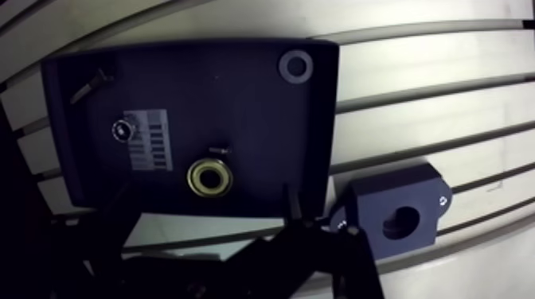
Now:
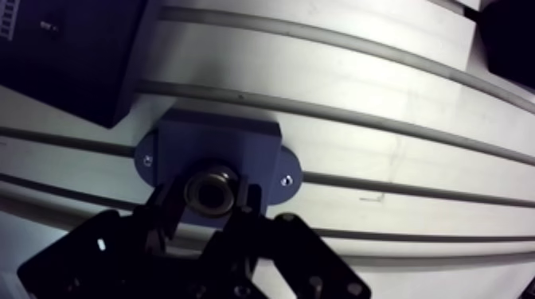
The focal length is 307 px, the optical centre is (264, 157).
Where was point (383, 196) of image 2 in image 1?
[501, 182]
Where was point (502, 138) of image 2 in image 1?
out of view
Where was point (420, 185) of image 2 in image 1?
[523, 164]
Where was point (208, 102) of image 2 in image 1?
[378, 166]
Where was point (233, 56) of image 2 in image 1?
[389, 127]
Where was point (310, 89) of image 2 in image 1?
[444, 131]
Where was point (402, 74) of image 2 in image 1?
[497, 94]
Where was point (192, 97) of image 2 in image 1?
[364, 166]
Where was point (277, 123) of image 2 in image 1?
[428, 163]
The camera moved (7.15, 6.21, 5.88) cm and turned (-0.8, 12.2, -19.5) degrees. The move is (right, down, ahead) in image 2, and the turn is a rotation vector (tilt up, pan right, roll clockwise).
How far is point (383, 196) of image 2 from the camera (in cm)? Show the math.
Match in image 1: (501, 182)
Lens distortion: too large to triangulate
Depth ≈ 23.1 cm
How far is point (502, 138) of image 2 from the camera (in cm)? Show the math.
Match in image 1: out of view, so can't triangulate
Depth ≈ 21.2 cm
